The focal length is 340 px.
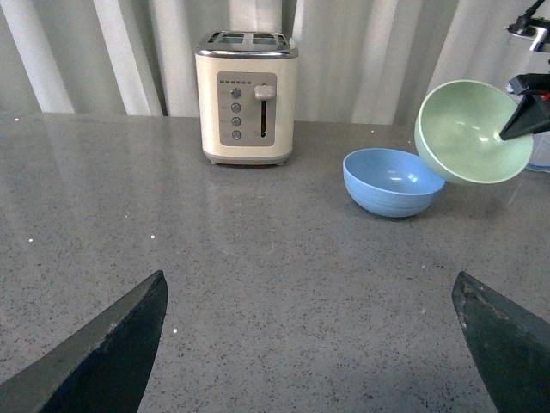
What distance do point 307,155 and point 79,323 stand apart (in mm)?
456

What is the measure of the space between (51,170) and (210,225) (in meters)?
0.32

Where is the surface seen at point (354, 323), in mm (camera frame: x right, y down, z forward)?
(73, 102, 313)

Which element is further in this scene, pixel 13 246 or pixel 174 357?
pixel 13 246

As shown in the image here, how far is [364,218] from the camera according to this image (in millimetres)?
461

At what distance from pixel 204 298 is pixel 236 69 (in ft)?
1.05

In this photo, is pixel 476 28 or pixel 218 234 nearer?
pixel 218 234

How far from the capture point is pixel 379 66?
711 millimetres

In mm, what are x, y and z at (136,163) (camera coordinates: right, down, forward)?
(-237, -81, 585)

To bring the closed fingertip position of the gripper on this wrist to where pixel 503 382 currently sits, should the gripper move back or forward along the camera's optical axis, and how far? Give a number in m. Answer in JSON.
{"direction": "back", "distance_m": 0.020}

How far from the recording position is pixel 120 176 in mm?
543

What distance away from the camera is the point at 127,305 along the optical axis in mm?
81

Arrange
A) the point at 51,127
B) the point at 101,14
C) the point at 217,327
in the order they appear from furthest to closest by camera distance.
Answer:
the point at 51,127 > the point at 101,14 > the point at 217,327

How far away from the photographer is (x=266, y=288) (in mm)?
347

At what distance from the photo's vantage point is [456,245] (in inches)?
16.44

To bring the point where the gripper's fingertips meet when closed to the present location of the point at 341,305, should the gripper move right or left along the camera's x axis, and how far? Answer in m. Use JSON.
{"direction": "right", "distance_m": 0.055}

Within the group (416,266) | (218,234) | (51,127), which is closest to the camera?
(416,266)

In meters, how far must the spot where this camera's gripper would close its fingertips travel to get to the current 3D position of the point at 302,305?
0.24

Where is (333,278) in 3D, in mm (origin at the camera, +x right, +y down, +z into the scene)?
(62, 70, 362)

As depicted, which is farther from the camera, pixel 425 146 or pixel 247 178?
pixel 247 178

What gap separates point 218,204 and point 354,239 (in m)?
0.19

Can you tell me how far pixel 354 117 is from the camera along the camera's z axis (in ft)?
2.58

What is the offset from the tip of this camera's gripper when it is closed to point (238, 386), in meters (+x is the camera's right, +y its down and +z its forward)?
(-0.036, 0.111, 0.157)

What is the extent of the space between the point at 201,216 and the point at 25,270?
200mm

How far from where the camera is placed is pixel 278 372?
10.62 inches

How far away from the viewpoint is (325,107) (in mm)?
779

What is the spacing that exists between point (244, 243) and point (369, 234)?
157 mm
